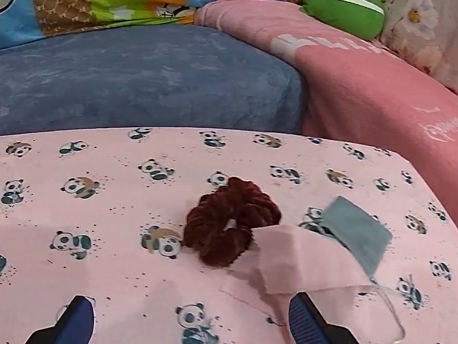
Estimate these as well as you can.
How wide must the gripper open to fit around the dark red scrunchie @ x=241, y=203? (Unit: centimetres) roughly 5.6 centimetres
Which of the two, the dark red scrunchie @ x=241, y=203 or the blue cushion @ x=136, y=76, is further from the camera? the blue cushion
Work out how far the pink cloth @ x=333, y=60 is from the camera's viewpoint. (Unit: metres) roughly 0.551 metres
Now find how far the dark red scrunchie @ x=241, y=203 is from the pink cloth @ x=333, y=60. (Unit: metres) roughly 0.511 metres
